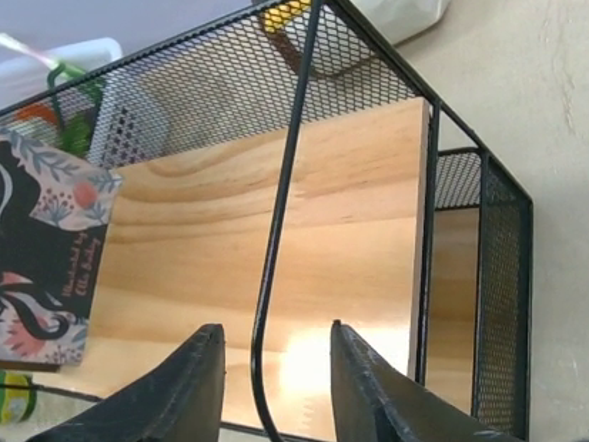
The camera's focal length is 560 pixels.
<question>Estimate how far from the lens point (201, 352) is. In cm, please.</question>
<answer>11.5 cm</answer>
<question>distance camera point (213, 274)
In cm, please.</question>
<answer>29.8 cm</answer>
<question>Determine whether point (2, 69) or point (524, 4) is closer to the camera.</question>
<answer>point (524, 4)</answer>
<question>Let me know the depth of point (576, 258). In cm, please.</question>
<answer>35.0 cm</answer>
<question>distance point (524, 4) and point (2, 69)
In cm, please.</question>
<answer>60.3 cm</answer>
<question>what is distance of point (121, 395) to the camera
In cm, please.</question>
<answer>9.1 cm</answer>
<question>Quick check: how far is point (121, 395) from point (576, 258) in cm?</question>
<answer>33.0 cm</answer>
